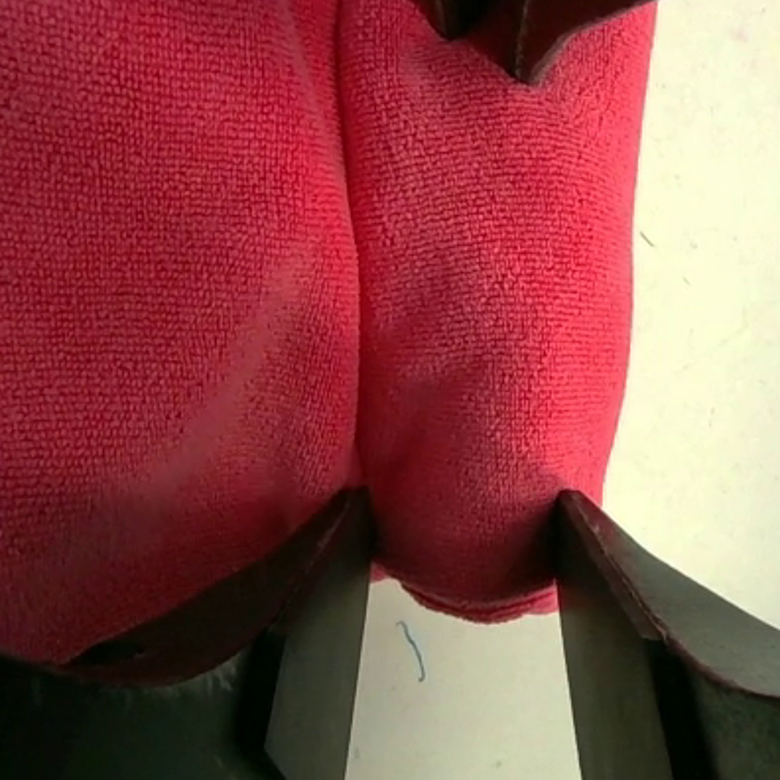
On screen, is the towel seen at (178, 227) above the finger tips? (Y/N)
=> Y.
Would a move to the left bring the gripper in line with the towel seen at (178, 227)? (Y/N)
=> Y
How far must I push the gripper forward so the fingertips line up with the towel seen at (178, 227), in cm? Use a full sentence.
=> The towel seen at (178, 227) lies ahead of the gripper tips, along the gripper axis, by 0.9 centimetres.
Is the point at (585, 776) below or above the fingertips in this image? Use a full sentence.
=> In the image, the point at (585, 776) is below the fingertips.
